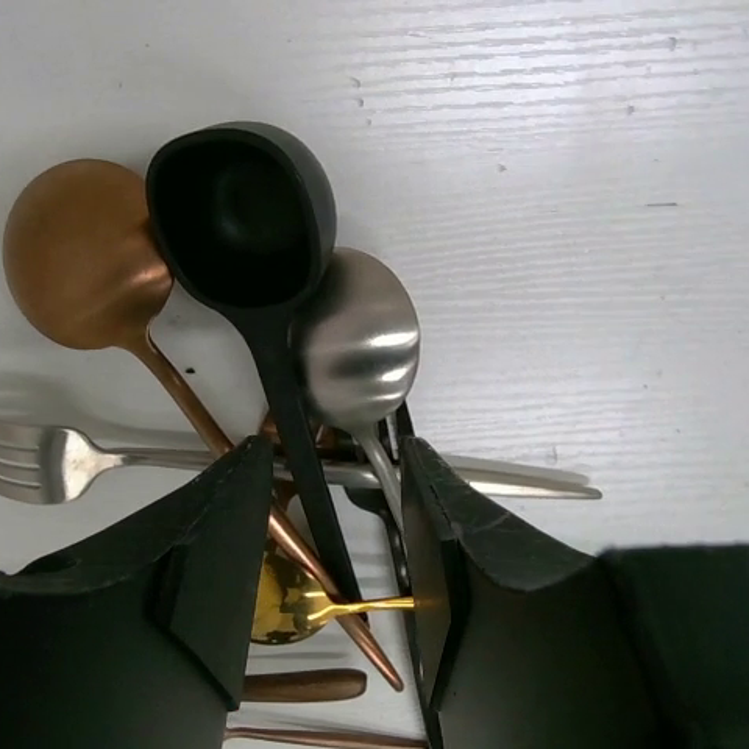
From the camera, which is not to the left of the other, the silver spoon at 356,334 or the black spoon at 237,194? the silver spoon
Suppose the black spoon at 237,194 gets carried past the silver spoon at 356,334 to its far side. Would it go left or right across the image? right
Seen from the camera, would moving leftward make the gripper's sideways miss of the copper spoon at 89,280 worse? no
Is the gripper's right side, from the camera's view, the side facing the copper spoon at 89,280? no
